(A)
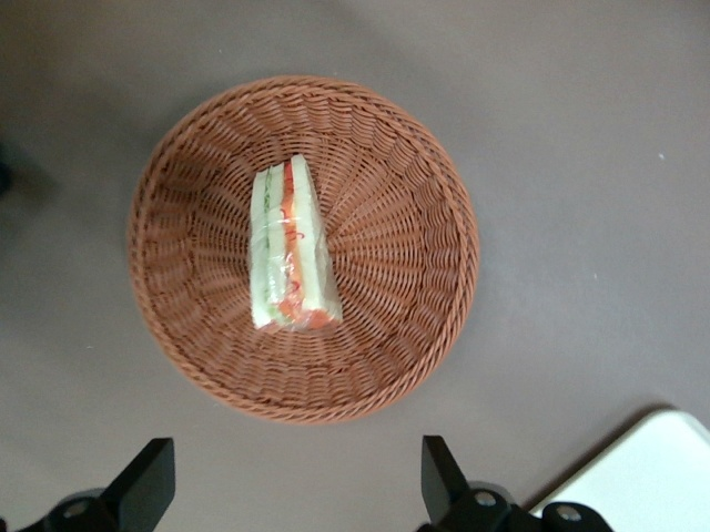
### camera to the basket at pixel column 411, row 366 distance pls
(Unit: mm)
~376mm

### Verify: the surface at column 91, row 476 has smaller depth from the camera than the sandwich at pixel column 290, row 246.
nope

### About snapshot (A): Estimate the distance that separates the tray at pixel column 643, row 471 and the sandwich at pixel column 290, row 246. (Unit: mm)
~435mm

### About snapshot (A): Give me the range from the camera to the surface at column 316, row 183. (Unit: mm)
~379mm

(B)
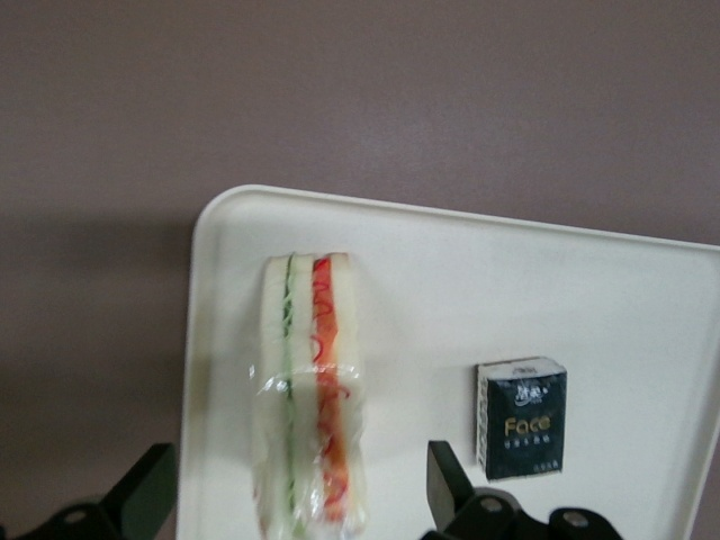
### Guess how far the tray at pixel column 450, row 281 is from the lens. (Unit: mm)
~283mm

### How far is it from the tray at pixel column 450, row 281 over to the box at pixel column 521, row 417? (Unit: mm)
~94mm

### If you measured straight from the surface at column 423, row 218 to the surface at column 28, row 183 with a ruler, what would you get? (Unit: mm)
~226mm

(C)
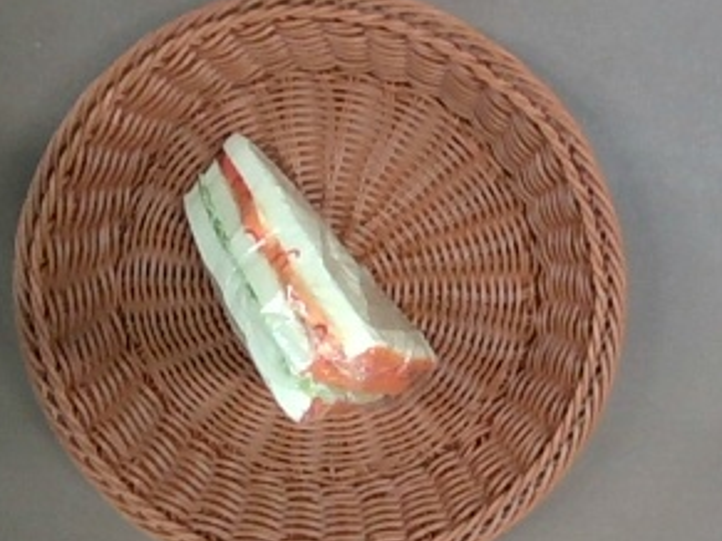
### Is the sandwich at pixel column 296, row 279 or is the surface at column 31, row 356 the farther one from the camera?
the surface at column 31, row 356

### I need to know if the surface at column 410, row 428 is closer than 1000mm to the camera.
yep

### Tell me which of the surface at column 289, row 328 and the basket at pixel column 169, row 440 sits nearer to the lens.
the surface at column 289, row 328

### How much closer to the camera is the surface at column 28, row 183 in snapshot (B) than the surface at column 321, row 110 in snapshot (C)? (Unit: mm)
249mm

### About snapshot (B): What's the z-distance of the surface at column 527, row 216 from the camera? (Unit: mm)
~284mm

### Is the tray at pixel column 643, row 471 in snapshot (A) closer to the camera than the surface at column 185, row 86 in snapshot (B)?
nope

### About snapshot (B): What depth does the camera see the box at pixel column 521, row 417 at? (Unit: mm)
~268mm

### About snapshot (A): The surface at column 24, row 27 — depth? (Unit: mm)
~380mm

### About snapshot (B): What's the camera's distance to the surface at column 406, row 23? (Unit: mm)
~253mm

